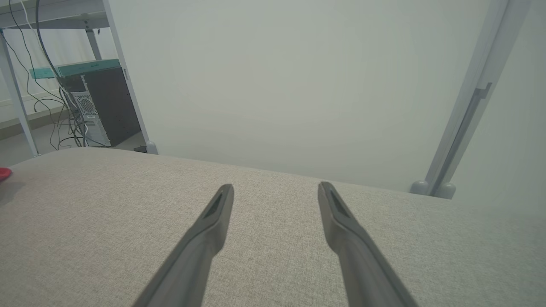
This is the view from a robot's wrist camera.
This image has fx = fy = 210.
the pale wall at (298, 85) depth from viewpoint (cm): 55.0
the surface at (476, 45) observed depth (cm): 41.7
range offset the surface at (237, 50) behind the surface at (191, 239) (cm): 47.4
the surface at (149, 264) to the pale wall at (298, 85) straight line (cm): 50.3
